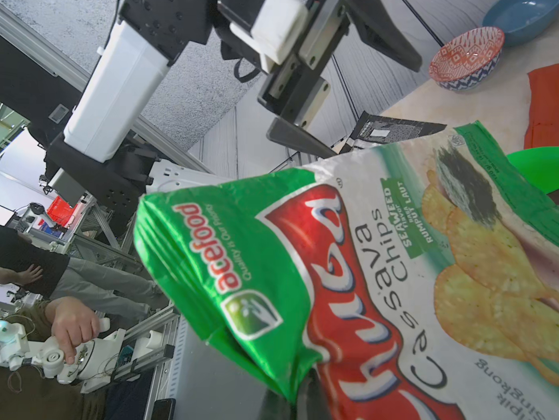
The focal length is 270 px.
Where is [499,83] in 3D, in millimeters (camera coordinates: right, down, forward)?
(382, -203, 453)

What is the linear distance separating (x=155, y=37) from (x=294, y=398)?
0.311 metres

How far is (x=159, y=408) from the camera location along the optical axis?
0.599 meters

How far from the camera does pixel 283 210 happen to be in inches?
4.74

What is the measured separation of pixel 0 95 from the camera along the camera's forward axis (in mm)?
618

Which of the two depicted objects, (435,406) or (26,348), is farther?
(26,348)

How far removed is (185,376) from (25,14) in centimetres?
76.2

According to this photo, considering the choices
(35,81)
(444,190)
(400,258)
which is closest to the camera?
(400,258)

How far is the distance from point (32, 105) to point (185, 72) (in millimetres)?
343

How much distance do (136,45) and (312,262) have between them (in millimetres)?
288

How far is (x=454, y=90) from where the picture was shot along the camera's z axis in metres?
0.479

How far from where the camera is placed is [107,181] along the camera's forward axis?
15.19 inches

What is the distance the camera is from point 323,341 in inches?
3.55

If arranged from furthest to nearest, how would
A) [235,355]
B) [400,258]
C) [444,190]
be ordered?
1. [444,190]
2. [400,258]
3. [235,355]

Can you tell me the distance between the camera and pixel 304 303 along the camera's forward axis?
0.314ft

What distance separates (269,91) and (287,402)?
21.6 centimetres

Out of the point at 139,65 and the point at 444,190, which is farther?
the point at 139,65

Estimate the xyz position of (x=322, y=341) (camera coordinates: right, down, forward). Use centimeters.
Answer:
(1.5, 4.2, 9.0)

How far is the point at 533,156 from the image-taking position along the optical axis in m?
0.282

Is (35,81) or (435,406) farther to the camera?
(35,81)

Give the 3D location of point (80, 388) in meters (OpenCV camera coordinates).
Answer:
(-0.575, 0.482, 0.792)

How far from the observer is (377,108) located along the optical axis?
2.151 ft

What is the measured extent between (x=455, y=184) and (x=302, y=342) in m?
0.161
